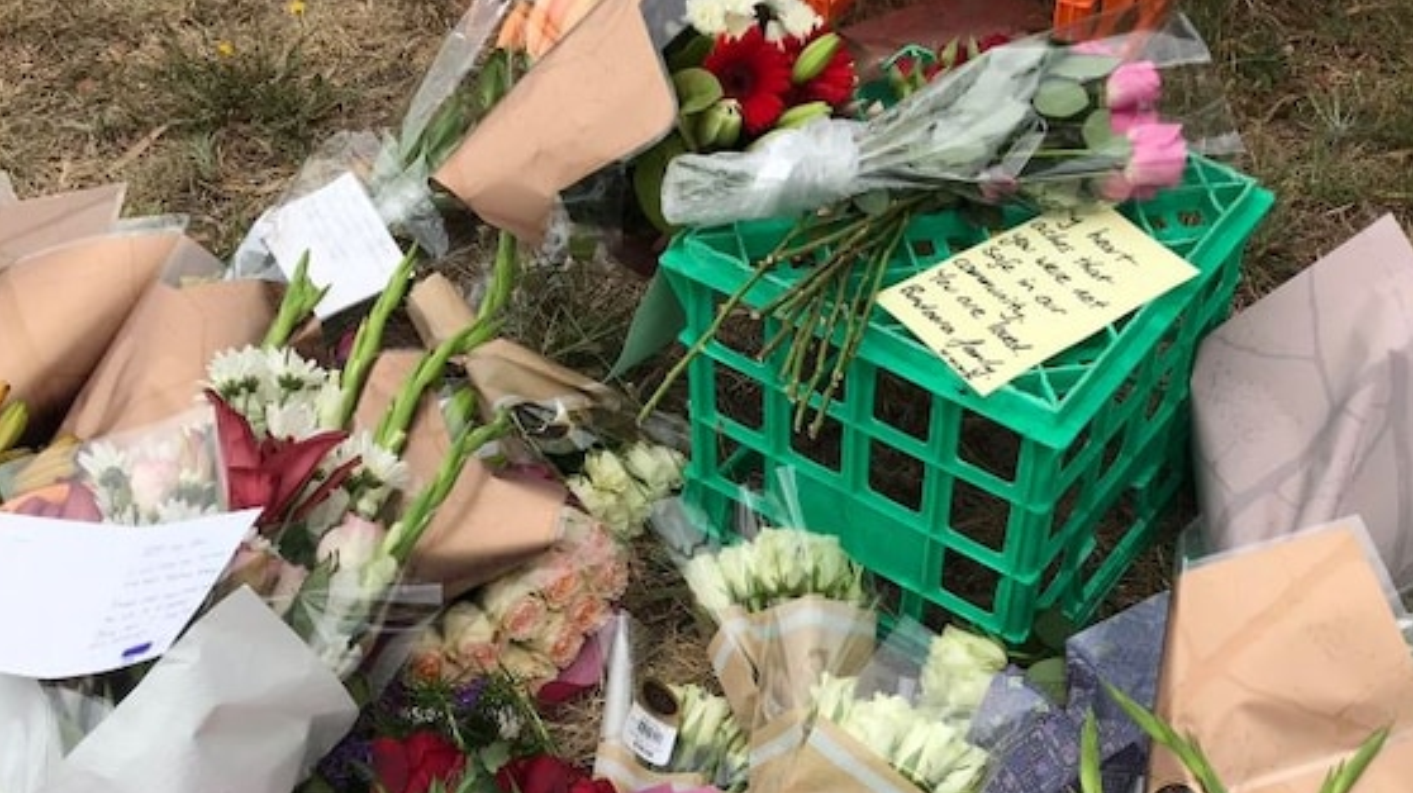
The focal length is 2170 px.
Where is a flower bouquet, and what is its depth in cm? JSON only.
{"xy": [933, 165], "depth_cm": 167.2}
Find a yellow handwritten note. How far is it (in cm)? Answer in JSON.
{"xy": [1034, 292], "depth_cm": 166.1}
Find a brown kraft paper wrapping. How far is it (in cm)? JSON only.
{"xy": [1277, 746], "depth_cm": 144.7}
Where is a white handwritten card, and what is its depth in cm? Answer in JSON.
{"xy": [69, 594], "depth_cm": 154.8}
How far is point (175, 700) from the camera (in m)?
1.469
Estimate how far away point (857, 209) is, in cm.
170.8
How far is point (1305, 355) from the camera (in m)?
1.773
